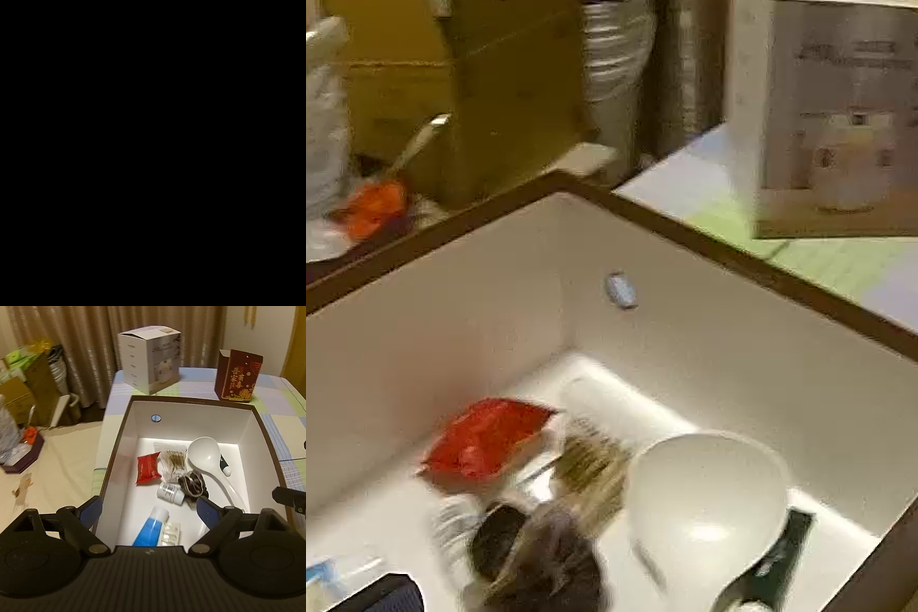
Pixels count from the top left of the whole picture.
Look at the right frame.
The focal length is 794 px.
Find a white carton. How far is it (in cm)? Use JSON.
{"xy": [842, 104], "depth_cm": 49.9}
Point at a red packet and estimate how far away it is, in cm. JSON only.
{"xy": [488, 436], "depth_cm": 37.9}
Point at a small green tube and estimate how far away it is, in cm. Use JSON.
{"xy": [774, 578], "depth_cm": 34.0}
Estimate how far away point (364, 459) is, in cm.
38.5
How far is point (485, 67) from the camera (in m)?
1.136
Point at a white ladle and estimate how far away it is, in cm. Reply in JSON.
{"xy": [705, 504], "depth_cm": 36.0}
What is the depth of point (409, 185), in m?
1.169
